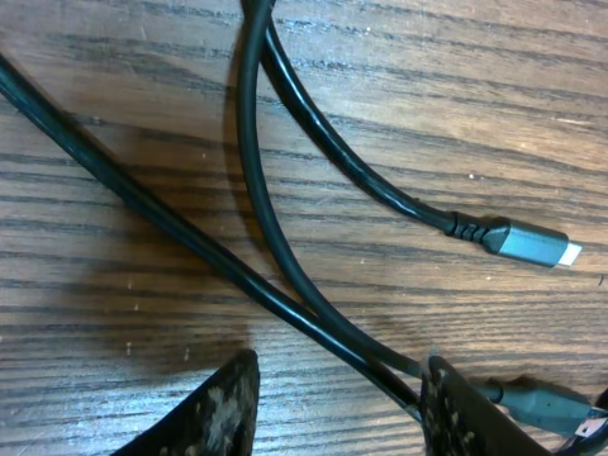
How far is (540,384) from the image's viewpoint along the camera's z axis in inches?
4.99

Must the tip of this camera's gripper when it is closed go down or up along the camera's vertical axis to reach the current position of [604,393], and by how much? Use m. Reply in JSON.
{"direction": "down", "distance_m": 0.026}

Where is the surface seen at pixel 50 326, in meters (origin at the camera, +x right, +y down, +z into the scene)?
(-0.055, 0.021, 0.095)

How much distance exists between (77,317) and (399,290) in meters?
0.077

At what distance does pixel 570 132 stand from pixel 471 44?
41 mm

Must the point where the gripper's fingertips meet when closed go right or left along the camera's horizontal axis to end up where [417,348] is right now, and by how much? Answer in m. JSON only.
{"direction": "right", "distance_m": 0.024}

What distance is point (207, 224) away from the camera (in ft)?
0.318

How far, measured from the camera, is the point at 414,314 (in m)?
0.114

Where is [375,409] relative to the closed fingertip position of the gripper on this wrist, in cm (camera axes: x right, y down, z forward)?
(1.2, 1.9, 2.2)

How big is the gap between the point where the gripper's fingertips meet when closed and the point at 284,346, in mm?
19

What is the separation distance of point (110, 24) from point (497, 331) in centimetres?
12.7

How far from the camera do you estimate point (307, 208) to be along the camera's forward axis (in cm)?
10.1

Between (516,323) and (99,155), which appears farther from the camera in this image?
(516,323)

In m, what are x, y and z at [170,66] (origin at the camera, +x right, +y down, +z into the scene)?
(-0.028, -0.034, 0.089)

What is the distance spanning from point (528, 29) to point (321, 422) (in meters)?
0.121

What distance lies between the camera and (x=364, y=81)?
98mm

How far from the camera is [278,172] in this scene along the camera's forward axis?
0.321ft

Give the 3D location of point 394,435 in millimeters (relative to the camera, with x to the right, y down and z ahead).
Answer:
(27, 62, 121)

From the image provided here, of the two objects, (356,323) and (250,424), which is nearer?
(250,424)

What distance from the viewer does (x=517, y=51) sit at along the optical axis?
0.342 feet

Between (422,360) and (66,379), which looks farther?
(422,360)

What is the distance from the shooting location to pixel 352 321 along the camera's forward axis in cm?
11.0

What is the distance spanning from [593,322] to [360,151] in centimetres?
10.3

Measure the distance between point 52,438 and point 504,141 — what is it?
134mm

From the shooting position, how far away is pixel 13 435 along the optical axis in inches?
3.84
